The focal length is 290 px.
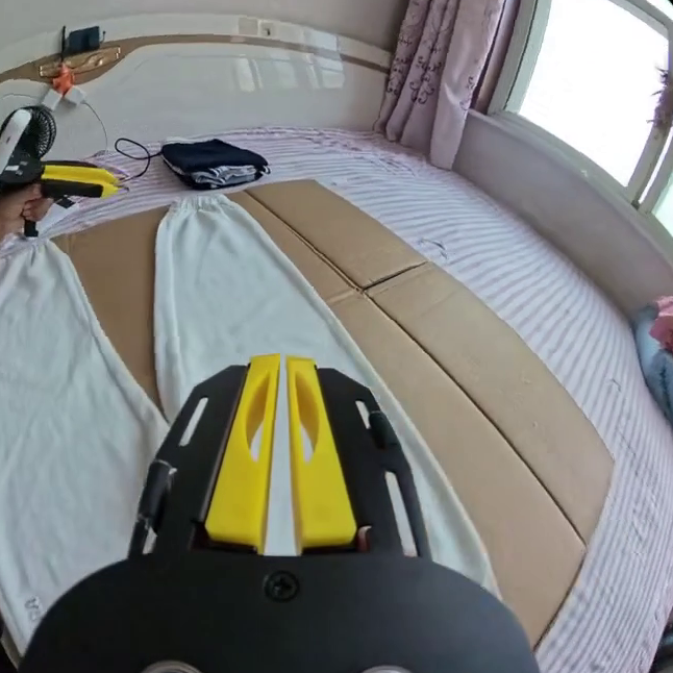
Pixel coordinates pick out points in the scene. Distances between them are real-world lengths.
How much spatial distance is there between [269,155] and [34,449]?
52.71 inches

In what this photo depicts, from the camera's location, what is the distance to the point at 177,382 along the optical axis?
0.389 meters

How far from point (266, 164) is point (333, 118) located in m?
1.129

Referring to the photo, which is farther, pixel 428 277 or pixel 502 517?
pixel 428 277

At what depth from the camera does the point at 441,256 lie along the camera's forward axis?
902 mm

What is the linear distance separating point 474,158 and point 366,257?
1.600 meters

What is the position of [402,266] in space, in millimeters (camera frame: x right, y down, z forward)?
(178, -187, 776)

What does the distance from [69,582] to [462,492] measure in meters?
0.564

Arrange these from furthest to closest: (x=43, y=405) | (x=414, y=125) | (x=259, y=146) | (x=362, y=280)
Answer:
1. (x=414, y=125)
2. (x=259, y=146)
3. (x=362, y=280)
4. (x=43, y=405)

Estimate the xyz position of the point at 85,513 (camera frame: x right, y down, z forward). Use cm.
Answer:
(-31.4, 22.4, 23.9)

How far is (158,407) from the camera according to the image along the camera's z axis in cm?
36.0

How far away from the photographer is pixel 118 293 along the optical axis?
1.572ft

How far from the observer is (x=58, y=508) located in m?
0.227

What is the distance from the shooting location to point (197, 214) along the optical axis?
708mm

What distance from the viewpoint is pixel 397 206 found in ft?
3.553

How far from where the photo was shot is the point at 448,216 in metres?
1.181

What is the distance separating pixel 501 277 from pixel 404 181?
2.251ft

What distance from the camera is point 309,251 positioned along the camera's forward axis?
712 mm

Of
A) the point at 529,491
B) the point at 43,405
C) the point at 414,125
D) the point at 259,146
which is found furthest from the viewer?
the point at 414,125

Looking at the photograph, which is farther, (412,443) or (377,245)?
(377,245)

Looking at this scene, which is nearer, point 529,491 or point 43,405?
point 43,405

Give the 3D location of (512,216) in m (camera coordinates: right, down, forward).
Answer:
(1.057, -0.717, 1.550)

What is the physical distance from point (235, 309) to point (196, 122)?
4.273ft
